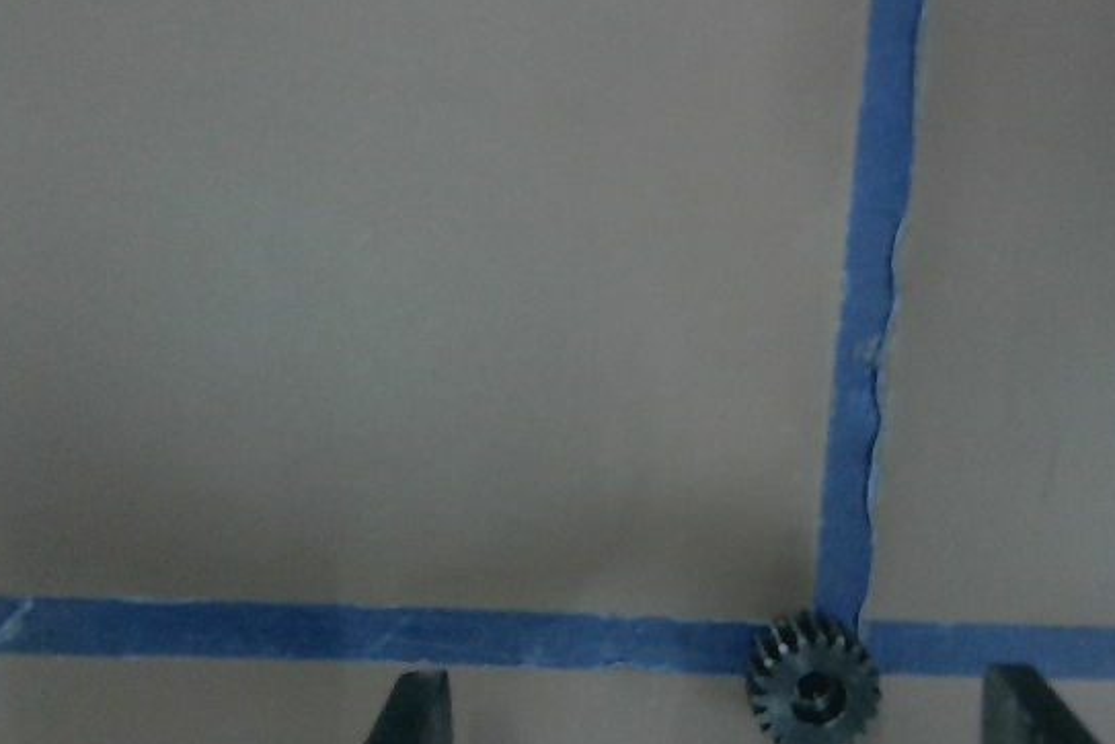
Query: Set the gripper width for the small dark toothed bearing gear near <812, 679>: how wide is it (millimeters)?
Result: 23 mm, roughly.
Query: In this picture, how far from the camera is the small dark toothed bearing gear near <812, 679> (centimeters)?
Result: About 16.3 cm.
